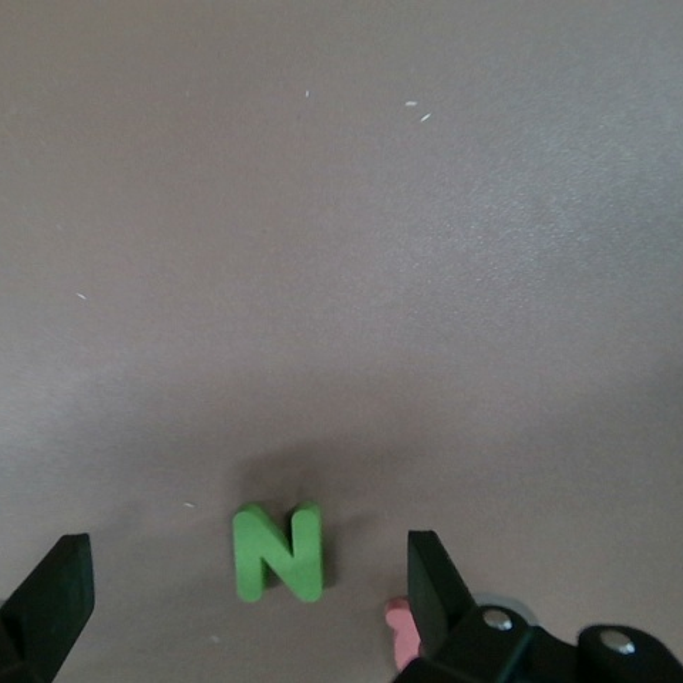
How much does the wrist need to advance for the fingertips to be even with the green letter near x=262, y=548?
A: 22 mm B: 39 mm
A
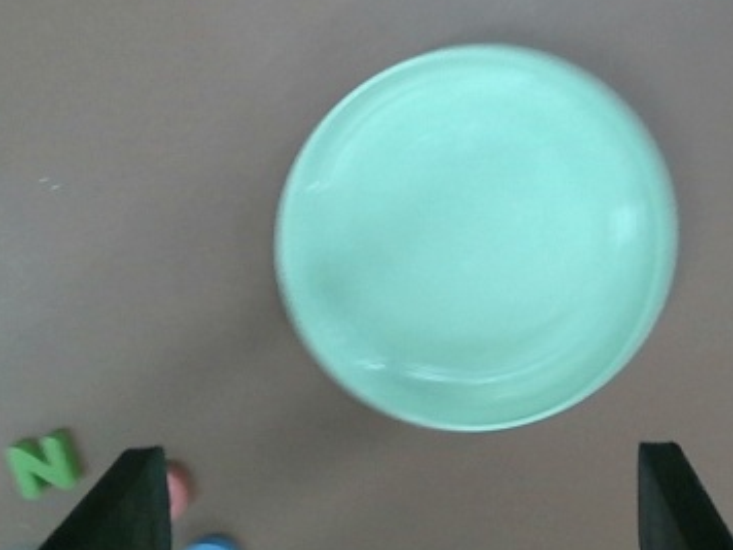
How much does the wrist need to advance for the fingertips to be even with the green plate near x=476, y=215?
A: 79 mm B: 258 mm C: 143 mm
B
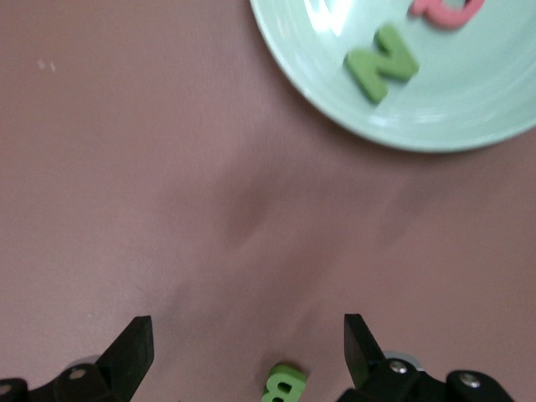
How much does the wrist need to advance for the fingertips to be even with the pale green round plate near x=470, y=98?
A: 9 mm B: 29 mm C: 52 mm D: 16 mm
B
